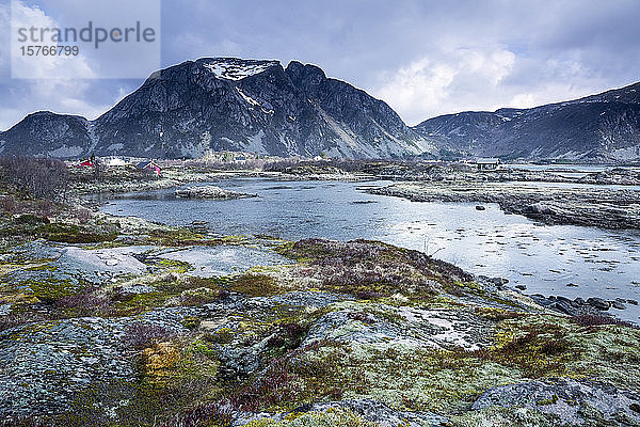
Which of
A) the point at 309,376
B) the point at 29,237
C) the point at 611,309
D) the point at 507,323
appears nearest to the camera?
the point at 309,376

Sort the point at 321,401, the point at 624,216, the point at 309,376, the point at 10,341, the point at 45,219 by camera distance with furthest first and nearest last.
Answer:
the point at 624,216 → the point at 45,219 → the point at 10,341 → the point at 309,376 → the point at 321,401

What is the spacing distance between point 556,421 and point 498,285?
2715cm

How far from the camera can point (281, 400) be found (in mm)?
7184

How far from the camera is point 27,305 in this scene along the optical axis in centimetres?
1489

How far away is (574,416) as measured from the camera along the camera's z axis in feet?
19.7

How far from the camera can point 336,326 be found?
11953mm

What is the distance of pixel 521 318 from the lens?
14.0 metres

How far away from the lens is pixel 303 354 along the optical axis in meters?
9.44

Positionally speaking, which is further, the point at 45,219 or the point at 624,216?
the point at 624,216

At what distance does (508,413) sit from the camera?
6223 mm

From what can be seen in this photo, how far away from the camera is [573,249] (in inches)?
1738

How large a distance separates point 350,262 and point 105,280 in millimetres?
18064

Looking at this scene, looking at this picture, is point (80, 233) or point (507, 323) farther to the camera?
point (80, 233)

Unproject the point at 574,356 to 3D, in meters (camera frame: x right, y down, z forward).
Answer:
(6.44, 3.61, 8.87)

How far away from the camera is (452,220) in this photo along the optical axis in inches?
2557

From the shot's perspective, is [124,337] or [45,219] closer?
[124,337]

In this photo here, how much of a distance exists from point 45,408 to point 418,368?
8603mm

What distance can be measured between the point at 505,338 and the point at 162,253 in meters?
26.0

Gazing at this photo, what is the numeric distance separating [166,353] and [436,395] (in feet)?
26.4

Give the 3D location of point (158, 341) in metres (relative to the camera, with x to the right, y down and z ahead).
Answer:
(-5.53, 4.36, 11.98)

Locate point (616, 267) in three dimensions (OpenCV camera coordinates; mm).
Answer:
(30957, 5634, 36625)

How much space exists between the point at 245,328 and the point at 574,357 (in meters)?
10.6
